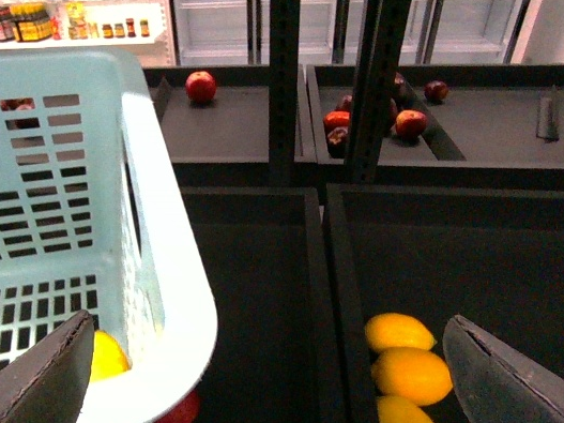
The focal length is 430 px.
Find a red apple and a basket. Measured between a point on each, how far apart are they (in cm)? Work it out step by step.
Red apple: pixel (201, 84), depth ≈ 134.8 cm
Basket: pixel (39, 214), depth ≈ 35.7 cm
Offset in the image plane ≈ 46.1 cm
Depth offset = 134.8 - 35.7 = 99.1 cm
Straight-line distance = √(offset in the image plane² + depth offset²) = √(46.1² + 99.1²) = 109.3 cm
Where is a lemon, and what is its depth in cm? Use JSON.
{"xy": [389, 330], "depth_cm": 55.0}
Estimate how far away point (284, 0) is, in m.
0.67
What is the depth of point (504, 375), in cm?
8.0
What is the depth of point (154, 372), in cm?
13.0
